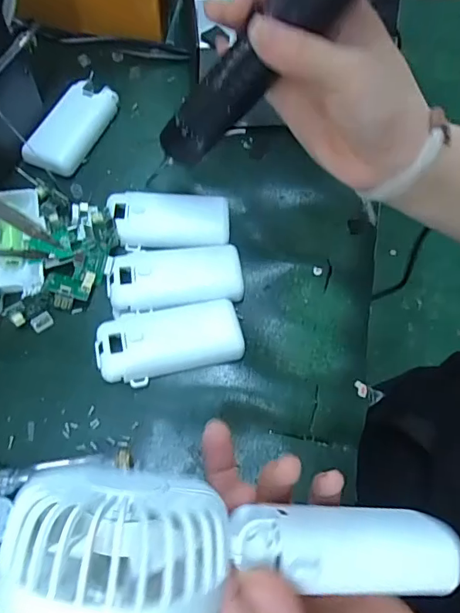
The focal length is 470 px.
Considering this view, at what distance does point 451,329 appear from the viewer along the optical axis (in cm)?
115.8

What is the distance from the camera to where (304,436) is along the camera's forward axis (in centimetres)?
29.9

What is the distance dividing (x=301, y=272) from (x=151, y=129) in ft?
0.599

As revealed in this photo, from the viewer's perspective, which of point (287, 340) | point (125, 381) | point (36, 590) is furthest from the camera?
point (287, 340)

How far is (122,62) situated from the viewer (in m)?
0.423

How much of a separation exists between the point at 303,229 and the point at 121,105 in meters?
0.193

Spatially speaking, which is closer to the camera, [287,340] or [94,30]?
[287,340]

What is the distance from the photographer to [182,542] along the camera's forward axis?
168mm

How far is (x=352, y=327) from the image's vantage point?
0.335 meters

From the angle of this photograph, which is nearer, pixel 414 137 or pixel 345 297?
pixel 414 137

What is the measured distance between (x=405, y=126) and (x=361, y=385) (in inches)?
6.33

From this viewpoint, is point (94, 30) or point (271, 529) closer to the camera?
point (271, 529)

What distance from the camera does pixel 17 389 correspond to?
0.983 ft

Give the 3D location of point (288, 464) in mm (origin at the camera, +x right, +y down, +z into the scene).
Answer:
(27, 73, 216)

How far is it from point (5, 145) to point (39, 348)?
0.165 meters

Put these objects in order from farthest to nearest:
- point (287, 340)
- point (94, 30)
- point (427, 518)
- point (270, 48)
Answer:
point (94, 30)
point (287, 340)
point (270, 48)
point (427, 518)

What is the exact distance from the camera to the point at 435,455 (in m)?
0.301

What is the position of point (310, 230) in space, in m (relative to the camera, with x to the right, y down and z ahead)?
(0.064, -0.060, 0.371)

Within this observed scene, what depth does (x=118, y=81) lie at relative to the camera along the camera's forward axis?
415mm

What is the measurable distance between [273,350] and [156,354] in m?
0.082

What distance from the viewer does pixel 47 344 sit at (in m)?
0.311

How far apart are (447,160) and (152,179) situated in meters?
0.211

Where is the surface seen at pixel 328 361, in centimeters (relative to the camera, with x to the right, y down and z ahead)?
(6.8, 3.8, 32.2)
